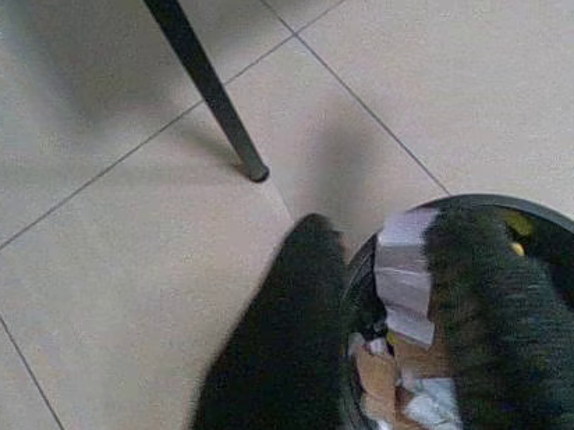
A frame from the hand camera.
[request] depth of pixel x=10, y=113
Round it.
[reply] 84 centimetres, roughly.
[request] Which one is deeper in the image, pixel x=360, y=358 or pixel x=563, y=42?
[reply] I think pixel x=563, y=42.
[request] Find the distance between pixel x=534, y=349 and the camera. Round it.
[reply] Roughly 6 centimetres from the viewpoint.
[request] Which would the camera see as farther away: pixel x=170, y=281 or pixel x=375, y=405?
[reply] Looks like pixel x=170, y=281.
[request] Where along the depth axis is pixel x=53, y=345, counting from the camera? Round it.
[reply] It's roughly 71 centimetres from the lens.
